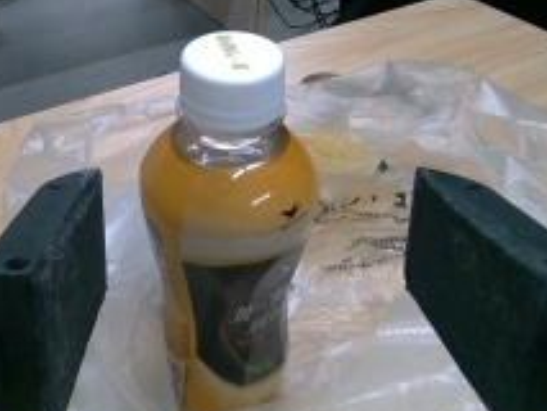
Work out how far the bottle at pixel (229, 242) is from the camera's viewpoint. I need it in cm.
16.3 cm.

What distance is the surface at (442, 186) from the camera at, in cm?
9.7 cm.

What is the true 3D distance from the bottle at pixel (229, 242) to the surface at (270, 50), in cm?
5.6 cm.

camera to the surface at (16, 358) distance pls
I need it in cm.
6.9 cm.

